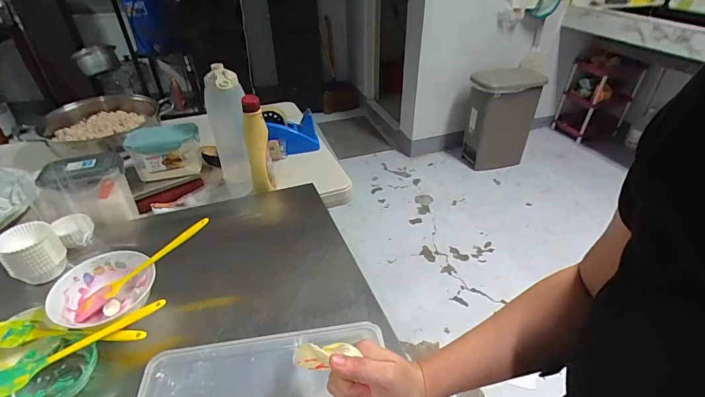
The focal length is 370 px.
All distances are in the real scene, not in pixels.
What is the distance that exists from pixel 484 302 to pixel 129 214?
4.183 ft

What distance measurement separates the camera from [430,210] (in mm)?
1955

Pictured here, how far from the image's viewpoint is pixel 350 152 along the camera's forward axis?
2.423 meters

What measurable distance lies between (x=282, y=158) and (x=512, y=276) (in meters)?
1.133

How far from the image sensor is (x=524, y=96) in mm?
1982

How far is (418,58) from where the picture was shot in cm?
177.3

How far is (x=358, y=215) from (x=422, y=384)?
159.2cm

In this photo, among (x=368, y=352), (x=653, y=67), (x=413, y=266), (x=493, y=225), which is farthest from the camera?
(x=653, y=67)

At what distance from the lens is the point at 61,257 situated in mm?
602

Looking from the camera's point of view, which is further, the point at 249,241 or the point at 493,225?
the point at 493,225

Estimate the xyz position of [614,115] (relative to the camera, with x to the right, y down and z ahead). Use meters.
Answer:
(1.637, -0.518, 2.336)

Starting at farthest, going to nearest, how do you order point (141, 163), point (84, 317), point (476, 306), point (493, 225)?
1. point (493, 225)
2. point (476, 306)
3. point (141, 163)
4. point (84, 317)

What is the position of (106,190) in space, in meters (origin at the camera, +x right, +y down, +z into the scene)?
(-0.459, -0.014, 0.696)

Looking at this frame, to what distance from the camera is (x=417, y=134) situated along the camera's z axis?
2250mm

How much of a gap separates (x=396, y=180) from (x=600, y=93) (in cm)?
132.4

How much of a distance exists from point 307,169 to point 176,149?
31.8cm

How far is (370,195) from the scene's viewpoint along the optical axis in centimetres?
209.8

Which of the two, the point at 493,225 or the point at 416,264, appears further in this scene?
the point at 493,225

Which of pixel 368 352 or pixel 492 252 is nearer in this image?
pixel 368 352

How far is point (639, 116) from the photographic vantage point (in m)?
2.309

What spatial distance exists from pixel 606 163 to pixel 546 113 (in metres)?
0.480

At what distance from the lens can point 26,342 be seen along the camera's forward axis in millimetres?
476

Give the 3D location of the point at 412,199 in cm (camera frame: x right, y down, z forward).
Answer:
(33.0, 0.5, 206.3)
